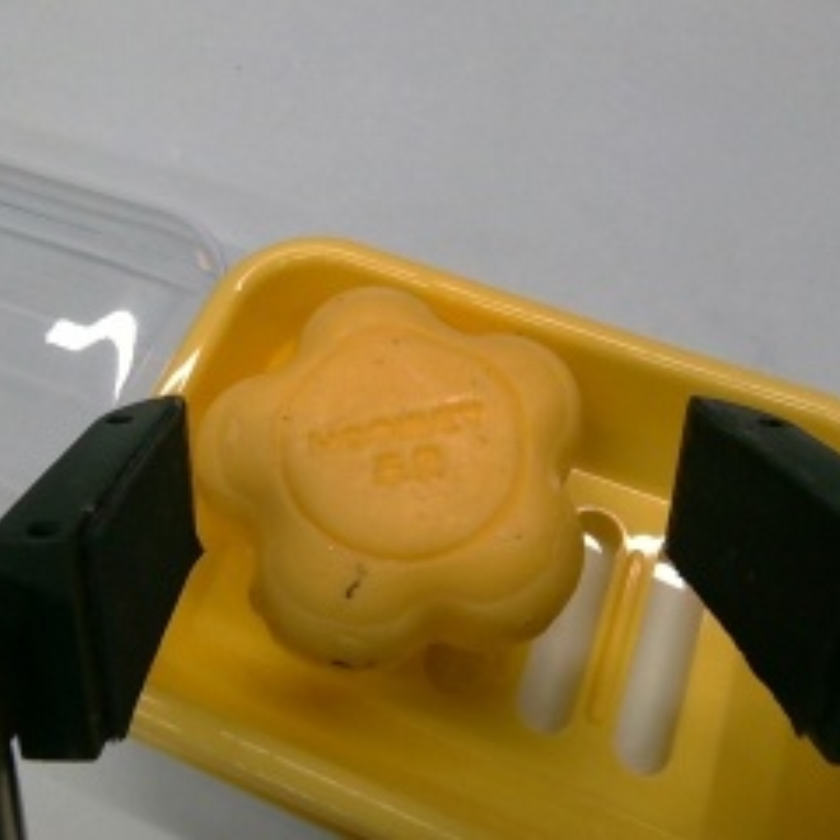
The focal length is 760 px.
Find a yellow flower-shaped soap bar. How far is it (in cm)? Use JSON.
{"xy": [386, 449], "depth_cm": 11.4}
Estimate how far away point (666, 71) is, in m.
0.212
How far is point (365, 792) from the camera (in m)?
0.104
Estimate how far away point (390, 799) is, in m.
0.103
